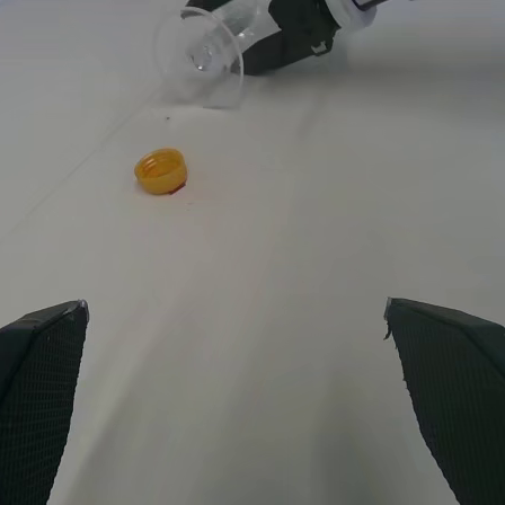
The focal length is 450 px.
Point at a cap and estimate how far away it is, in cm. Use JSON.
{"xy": [161, 171], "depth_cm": 28.5}
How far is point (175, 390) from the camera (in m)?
0.184
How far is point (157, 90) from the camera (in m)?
0.359
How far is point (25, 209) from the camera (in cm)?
28.4
